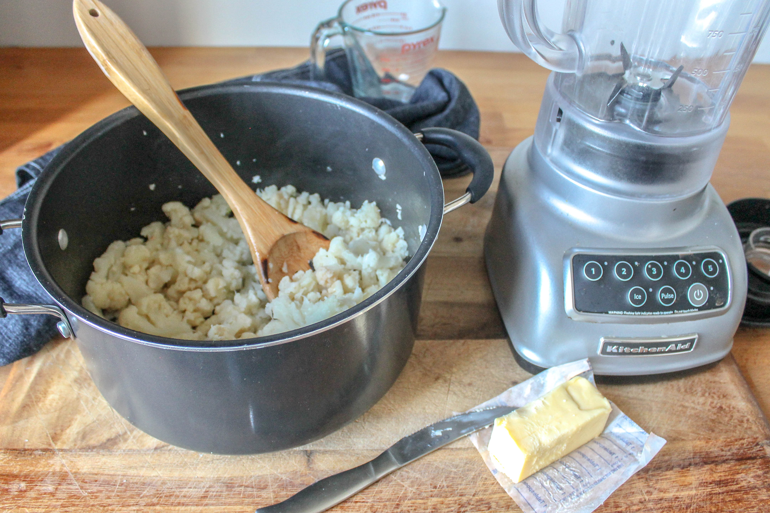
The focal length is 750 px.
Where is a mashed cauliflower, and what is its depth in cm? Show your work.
Position in the image: (223, 271)
Endpoints: (87, 291), (406, 248)
Size in the image = sqrt((406 - 87)**2 + (291 - 248)**2) = 322 px
Physical size ~ 22.8 cm
Distance = focal length * physical size / size in the image = 750 * 22.8 / 322 = 53.1 cm
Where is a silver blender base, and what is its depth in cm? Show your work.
Position in the image: (609, 230)
Endpoints: (487, 230), (738, 317)
Size in the image = sqrt((738 - 487)**2 + (317 - 230)**2) = 266 px
Physical size ~ 17.3 cm
Distance = focal length * physical size / size in the image = 750 * 17.3 / 266 = 48.8 cm
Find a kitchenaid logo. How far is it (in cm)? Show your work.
Position in the image: (647, 347)
Endpoints: (599, 348), (695, 344)
Size in the image = sqrt((695 - 599)**2 + (348 - 344)**2) = 96 px
Physical size ~ 6.2 cm
Distance = focal length * physical size / size in the image = 750 * 6.2 / 96 = 48.4 cm
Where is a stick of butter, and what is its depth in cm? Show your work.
Position in the image: (548, 428)
Endpoints: (496, 459), (602, 396)
Size in the image = sqrt((602 - 496)**2 + (459 - 396)**2) = 123 px
Physical size ~ 7.5 cm
Distance = focal length * physical size / size in the image = 750 * 7.5 / 123 = 45.7 cm
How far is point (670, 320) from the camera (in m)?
0.477
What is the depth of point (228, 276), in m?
0.544
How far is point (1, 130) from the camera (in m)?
0.693
